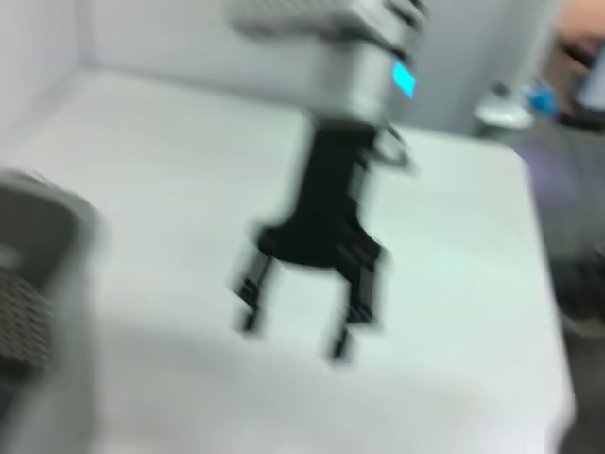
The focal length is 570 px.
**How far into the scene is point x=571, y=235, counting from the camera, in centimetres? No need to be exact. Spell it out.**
One hundred seventy-eight centimetres

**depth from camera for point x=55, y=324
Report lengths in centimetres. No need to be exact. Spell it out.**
Twenty-five centimetres

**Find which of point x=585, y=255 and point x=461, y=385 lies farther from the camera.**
Point x=585, y=255

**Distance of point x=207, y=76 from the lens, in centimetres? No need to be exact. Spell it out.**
Seventy-eight centimetres

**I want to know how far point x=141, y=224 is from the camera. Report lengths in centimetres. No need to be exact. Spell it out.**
Fifty-six centimetres

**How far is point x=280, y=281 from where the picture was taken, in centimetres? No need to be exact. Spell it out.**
Fifty-three centimetres

